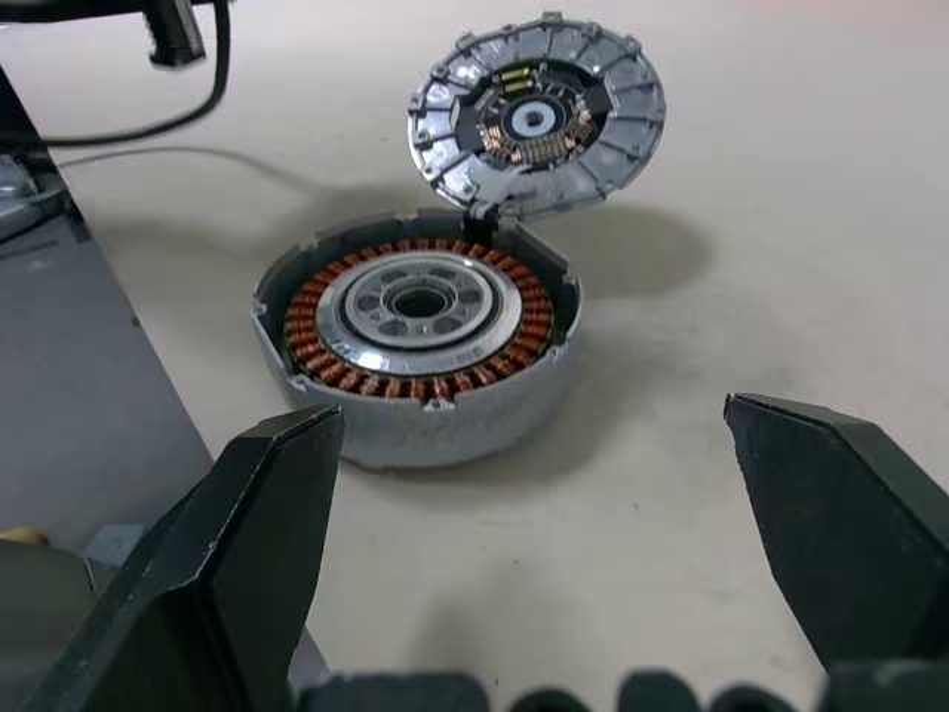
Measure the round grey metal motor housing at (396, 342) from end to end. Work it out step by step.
Physical span ≈ 8.4 cm
Opposite edges: (266, 355), (577, 324)
Span in the image = √((577 − 266)² + (355 − 324)²) = 313 px
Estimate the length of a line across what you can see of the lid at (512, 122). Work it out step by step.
Physical span ≈ 9.3 cm
Opposite edges: (410, 149), (660, 84)
Span in the image = √((660 − 410)² + (149 − 84)²) = 258 px
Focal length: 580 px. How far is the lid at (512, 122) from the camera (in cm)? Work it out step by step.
Depth = focal length × physical span ÷ span in the image = 580 × 9.3 ÷ 258 = 20.9 cm
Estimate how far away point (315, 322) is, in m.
0.164
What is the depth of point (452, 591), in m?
0.129
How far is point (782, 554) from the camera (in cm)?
8.5
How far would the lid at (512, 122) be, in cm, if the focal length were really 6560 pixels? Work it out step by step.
Depth = focal length × physical span ÷ span in the image = 6560 × 9.3 ÷ 258 = 236.5 cm
